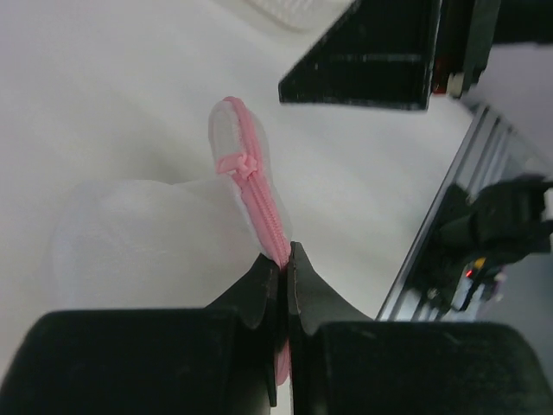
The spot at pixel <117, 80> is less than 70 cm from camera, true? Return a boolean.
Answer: true
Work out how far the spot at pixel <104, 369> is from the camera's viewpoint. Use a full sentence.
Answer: The spot at pixel <104, 369> lies at roughly 3.1 cm from the camera.
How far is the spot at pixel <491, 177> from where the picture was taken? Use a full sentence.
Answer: In camera coordinates, the spot at pixel <491, 177> has a depth of 57.3 cm.
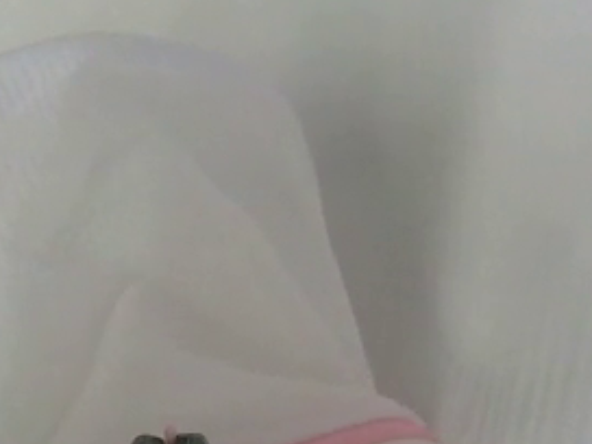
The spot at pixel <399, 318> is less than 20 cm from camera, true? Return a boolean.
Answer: false
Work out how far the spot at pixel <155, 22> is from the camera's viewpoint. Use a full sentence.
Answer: The spot at pixel <155, 22> lies at roughly 32.2 cm from the camera.
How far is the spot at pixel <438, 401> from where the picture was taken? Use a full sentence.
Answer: In camera coordinates, the spot at pixel <438, 401> has a depth of 27.6 cm.
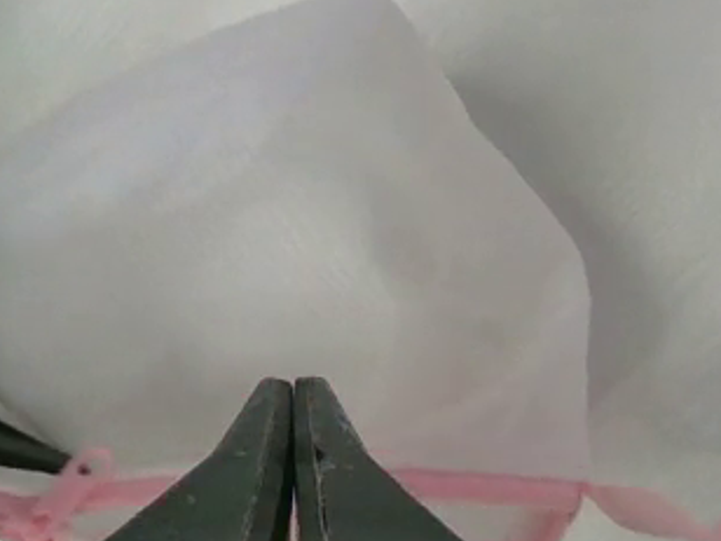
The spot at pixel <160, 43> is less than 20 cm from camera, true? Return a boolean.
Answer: false
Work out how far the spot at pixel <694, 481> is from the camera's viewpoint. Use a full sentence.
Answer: The spot at pixel <694, 481> lies at roughly 26.2 cm from the camera.
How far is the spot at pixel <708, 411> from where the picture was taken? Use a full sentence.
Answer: In camera coordinates, the spot at pixel <708, 411> has a depth of 26.1 cm.
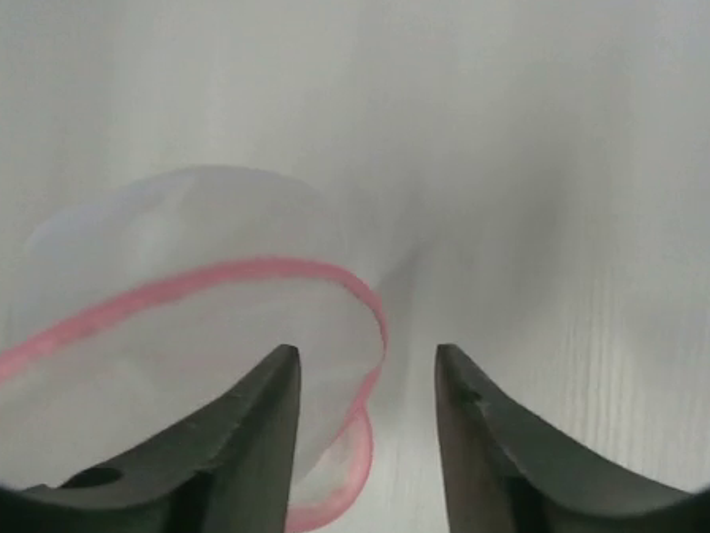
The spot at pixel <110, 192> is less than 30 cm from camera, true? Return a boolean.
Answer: false
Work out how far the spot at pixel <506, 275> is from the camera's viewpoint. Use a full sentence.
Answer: The spot at pixel <506, 275> lies at roughly 33.8 cm from the camera.
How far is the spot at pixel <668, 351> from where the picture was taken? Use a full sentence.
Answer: In camera coordinates, the spot at pixel <668, 351> has a depth of 29.2 cm.
